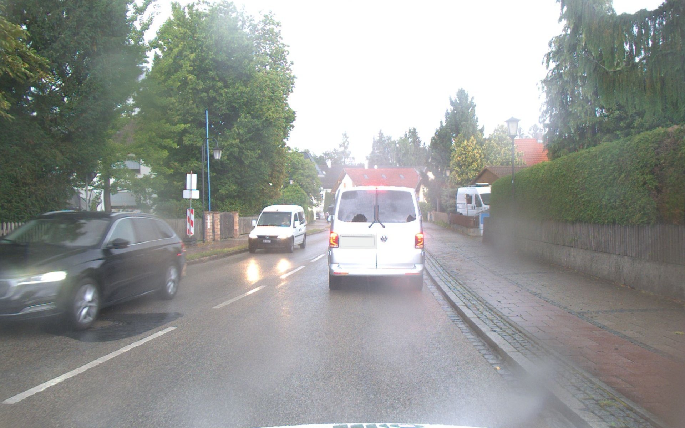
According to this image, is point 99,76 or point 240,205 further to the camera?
point 240,205

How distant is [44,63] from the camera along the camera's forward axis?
41.1ft

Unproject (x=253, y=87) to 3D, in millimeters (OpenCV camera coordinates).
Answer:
(-5530, -6843, 33578)

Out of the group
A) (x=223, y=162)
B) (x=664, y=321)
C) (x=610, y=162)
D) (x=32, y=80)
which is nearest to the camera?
(x=664, y=321)

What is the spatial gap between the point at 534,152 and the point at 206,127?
3142 centimetres

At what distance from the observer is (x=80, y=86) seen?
15.0 meters

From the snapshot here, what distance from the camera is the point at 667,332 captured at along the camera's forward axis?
6.45m

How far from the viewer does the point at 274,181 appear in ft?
128

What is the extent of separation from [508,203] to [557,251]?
6.22 metres

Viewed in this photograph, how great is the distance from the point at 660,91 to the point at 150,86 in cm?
1710

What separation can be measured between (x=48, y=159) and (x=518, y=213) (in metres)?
13.7

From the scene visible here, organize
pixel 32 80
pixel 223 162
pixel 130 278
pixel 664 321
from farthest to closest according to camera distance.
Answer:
pixel 223 162, pixel 32 80, pixel 130 278, pixel 664 321

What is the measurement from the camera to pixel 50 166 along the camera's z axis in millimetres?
14434

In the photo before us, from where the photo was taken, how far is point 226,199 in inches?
1294

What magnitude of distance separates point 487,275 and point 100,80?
10.2m

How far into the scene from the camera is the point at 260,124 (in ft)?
108

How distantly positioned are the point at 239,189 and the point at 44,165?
63.0ft

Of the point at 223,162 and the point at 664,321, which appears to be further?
the point at 223,162

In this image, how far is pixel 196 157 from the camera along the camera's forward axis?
106ft

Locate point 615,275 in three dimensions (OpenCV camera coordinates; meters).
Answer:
(5.02, 1.17, 10.81)

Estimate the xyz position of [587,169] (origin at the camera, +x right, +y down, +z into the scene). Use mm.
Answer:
(5027, -828, 12080)

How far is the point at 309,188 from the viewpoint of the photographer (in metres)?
71.4

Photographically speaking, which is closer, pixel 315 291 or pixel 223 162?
pixel 315 291
